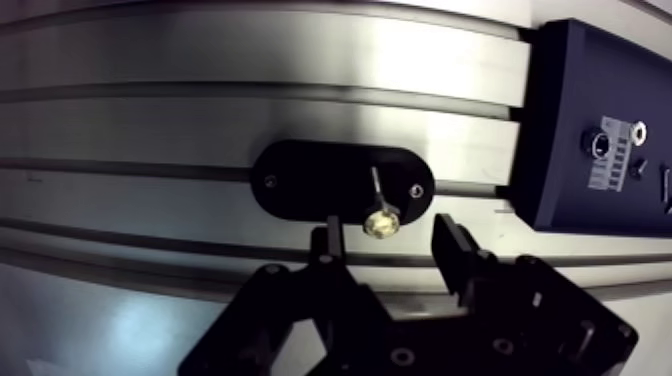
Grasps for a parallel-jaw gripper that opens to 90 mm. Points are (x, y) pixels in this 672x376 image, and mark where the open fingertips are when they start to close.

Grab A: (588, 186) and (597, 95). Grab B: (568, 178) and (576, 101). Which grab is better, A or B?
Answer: A

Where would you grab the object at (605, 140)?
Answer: [[585, 172], [599, 111]]

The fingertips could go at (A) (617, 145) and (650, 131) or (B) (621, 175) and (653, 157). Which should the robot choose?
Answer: B

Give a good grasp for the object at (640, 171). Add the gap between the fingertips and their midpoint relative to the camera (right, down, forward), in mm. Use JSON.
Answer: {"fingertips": [[629, 153], [644, 178]], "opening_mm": 29, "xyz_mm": [229, -18, 209]}

